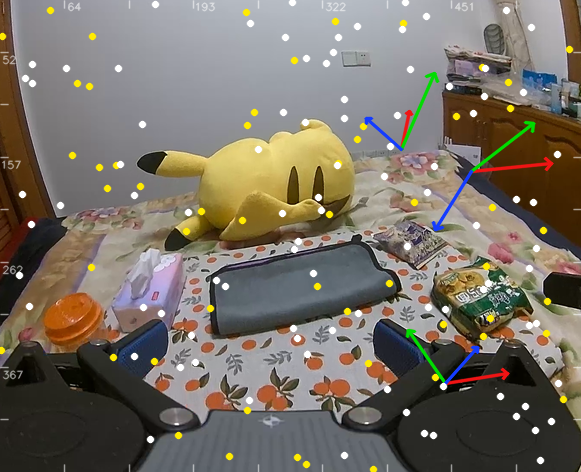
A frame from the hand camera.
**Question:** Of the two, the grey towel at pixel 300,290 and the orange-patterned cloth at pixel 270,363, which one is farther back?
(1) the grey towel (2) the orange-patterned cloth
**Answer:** (1)

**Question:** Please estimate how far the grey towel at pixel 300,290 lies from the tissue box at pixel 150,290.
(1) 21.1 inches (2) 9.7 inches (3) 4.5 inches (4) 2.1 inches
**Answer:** (2)

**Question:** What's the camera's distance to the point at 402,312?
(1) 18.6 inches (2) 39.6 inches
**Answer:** (1)

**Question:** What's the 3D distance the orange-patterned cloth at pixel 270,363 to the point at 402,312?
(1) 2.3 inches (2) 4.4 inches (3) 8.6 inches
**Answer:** (3)

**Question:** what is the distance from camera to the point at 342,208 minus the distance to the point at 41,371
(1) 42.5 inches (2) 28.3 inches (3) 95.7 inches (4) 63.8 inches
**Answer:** (2)

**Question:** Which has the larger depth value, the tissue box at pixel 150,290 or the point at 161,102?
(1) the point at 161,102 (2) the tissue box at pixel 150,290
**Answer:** (1)

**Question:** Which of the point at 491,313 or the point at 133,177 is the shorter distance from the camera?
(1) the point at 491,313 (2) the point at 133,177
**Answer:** (1)

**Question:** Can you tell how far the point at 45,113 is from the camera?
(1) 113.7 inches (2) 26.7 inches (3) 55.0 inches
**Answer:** (3)

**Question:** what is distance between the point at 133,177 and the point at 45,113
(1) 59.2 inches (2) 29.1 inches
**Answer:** (2)

